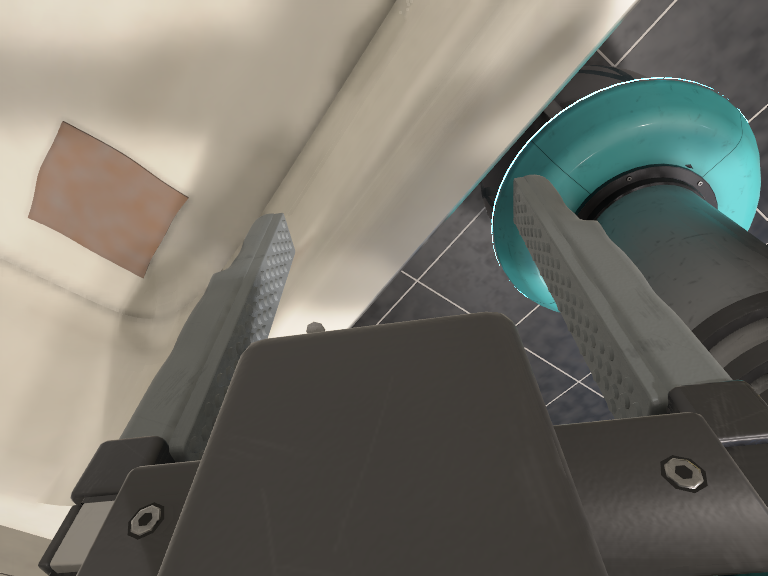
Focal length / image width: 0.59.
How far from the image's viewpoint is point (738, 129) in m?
0.559

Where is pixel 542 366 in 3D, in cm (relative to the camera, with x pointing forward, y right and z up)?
(130.8, 45.0, -22.3)

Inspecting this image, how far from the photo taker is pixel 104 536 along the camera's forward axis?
60 mm

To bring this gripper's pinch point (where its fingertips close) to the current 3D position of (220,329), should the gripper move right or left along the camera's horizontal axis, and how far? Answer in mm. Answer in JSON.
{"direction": "left", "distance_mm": 45}

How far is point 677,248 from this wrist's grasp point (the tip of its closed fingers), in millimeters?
415

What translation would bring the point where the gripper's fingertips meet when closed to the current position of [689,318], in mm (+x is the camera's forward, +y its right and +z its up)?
(245, 267, -53)

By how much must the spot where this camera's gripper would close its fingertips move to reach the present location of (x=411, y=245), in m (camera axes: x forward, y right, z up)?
(0.270, 0.021, 0.014)

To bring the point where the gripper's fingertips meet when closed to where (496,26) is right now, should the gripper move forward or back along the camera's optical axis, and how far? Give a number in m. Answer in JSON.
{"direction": "forward", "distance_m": 0.175}

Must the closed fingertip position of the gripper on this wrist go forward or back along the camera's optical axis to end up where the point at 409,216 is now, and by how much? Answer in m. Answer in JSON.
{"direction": "forward", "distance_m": 0.253}

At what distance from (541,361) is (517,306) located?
0.217 meters

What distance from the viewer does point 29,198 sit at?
83.4 centimetres

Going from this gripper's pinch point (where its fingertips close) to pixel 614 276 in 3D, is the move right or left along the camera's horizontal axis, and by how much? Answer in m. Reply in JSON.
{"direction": "right", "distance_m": 0.046}

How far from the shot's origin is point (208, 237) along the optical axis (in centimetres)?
87.5

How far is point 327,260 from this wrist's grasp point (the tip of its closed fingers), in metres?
0.291

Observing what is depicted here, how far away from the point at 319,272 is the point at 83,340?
0.701 m

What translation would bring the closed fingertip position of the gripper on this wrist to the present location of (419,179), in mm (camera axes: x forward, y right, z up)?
(233, 25, 68)

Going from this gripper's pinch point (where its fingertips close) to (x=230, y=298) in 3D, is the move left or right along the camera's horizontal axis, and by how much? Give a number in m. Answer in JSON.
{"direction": "left", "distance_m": 0.046}

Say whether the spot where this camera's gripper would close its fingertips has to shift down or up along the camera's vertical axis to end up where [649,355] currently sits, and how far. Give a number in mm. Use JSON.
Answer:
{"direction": "down", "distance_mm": 38}

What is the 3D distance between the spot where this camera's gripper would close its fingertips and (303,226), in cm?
39.3

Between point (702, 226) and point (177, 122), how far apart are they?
0.754 meters
